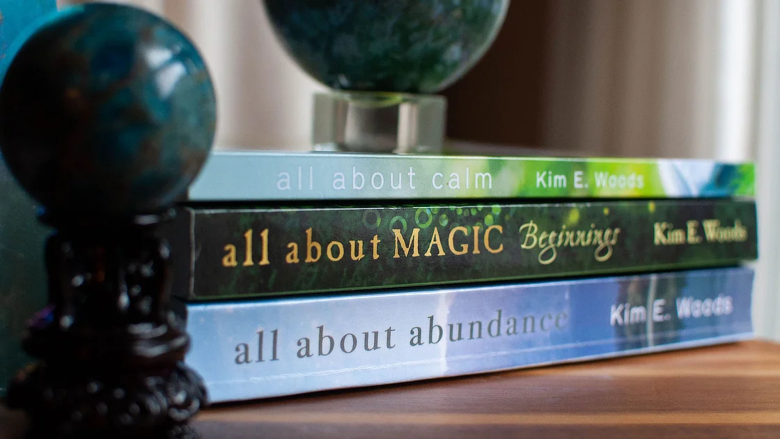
[INFO] nearer of the dark ornate stand at (108, 340) and pixel (274, 178): the dark ornate stand at (108, 340)
[INFO] the stack of three books at (453, 265) z-depth: 14 inches
[INFO] the light blue book cover at (459, 330) / pixel (166, 167) distance: 5 inches
[INFO] estimated depth of the glossy book cover at (443, 241): 14 inches
